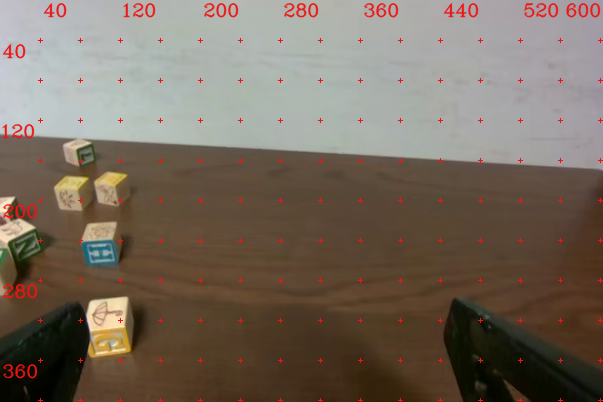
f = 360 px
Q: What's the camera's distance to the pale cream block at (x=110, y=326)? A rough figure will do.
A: Estimated at 26 cm.
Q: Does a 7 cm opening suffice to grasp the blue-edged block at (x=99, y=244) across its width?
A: Yes.
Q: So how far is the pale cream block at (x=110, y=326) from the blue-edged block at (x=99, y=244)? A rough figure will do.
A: Close to 11 cm.
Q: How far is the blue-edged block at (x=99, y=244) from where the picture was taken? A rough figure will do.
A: 34 cm or so.
